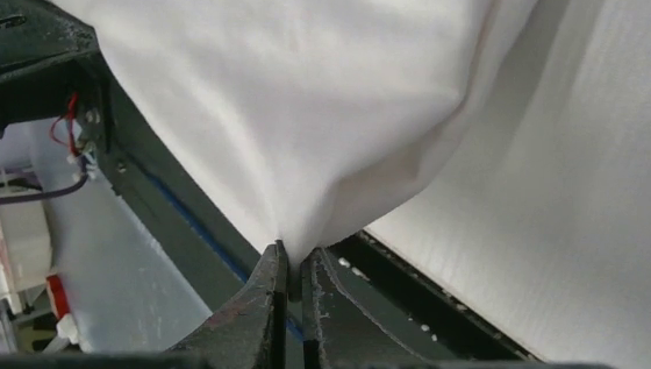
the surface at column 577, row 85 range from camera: 126 mm
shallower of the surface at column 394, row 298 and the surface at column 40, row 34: the surface at column 394, row 298
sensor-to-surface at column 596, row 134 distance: 125 mm
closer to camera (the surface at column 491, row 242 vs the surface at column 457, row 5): the surface at column 457, row 5
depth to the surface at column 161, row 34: 201 mm
